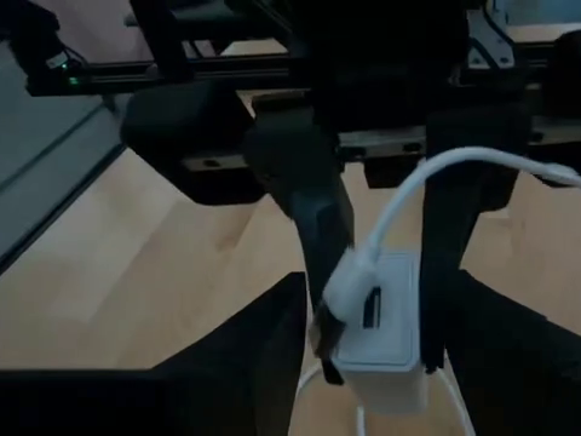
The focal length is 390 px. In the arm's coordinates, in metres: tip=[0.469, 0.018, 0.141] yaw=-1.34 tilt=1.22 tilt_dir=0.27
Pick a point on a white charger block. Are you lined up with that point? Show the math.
White charger block: at (375, 357)
Spot straight below the gripper: (371, 285)
Error right in the image ≈ 0.000 m
Error up in the image ≈ -0.018 m
Image right, in the arm's axes = (cos(yaw), sin(yaw)) = (cos(-1.34), sin(-1.34)) = (0.229, -0.973)
Image up, in the arm's axes = (-sin(yaw), cos(yaw)) = (0.973, 0.229)
Move = error right × image right + error up × image up = 0.000 × (0.229, -0.973) + (-0.018) × (0.973, 0.229) = (-0.018, -0.004) m
New position = tip + move = (0.469, 0.018) + (-0.018, -0.004) = (0.451, 0.014) m
Length of the move = √((-0.018)² + (-0.004)²) = 0.018 m
Lined up (within 0.02 m)? 0.018 < 0.02, so yes
